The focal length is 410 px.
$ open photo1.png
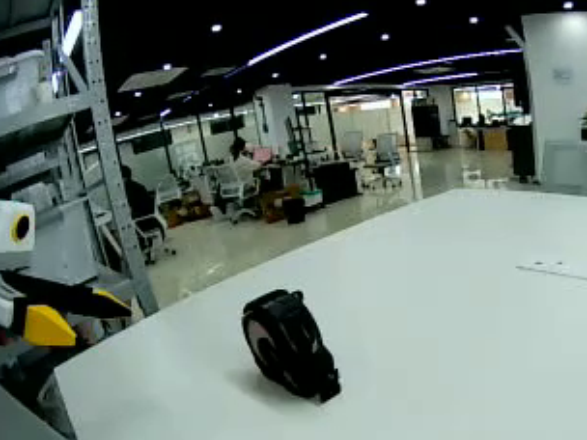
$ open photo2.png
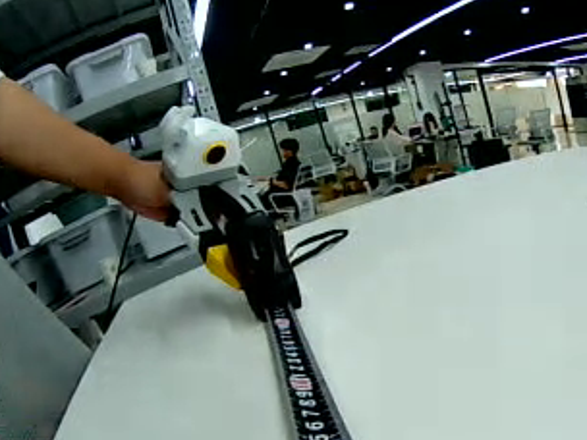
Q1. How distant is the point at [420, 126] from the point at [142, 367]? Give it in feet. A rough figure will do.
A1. 18

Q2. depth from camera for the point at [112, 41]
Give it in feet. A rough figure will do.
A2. 5

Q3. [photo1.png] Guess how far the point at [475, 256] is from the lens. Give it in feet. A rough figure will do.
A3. 2

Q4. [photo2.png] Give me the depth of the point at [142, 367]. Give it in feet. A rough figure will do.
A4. 1

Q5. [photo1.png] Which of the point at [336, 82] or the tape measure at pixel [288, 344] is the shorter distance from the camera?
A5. tape measure at pixel [288, 344]

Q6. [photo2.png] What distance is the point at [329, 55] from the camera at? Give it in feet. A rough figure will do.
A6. 18

